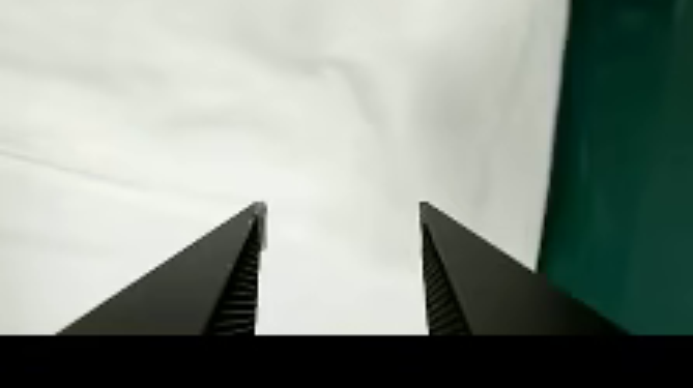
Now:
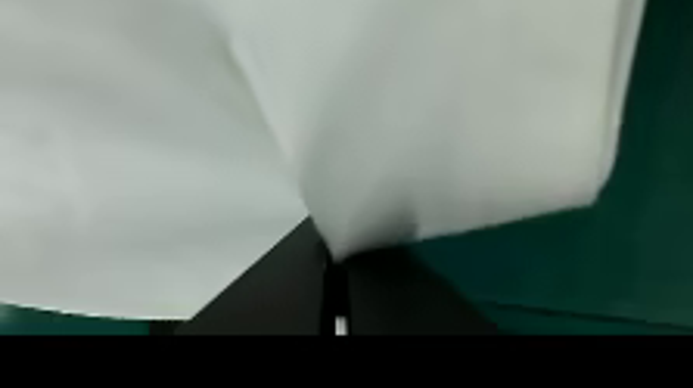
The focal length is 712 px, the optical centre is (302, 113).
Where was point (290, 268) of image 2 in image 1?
on the gripper
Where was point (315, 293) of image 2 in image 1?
on the gripper
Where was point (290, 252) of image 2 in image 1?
on the gripper
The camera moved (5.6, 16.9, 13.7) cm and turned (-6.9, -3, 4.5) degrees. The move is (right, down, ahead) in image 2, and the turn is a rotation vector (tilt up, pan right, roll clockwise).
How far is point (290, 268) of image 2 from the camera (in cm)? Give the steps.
In image 1: it moves with the camera, so can't triangulate
Depth ≈ 12.8 cm
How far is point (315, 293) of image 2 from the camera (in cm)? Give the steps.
In image 1: it moves with the camera, so can't triangulate
Depth ≈ 12.3 cm
